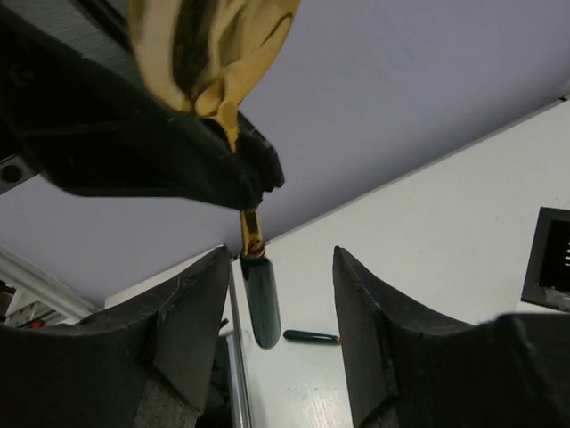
the spot at pixel (440, 201) camera depth: 0.559 m
the spot at pixel (24, 190) distance from lens: 0.522 m
farther item, the spot at pixel (363, 175) vs the spot at pixel (36, 17): the spot at pixel (363, 175)
the spot at pixel (124, 271) camera range: 0.676 m
depth reading for the spot at pixel (541, 59): 0.601 m
dist the spot at pixel (541, 59) to the spot at pixel (363, 175): 0.362 m
Distance (the spot at pixel (124, 271), the spot at pixel (440, 201)): 0.592 m
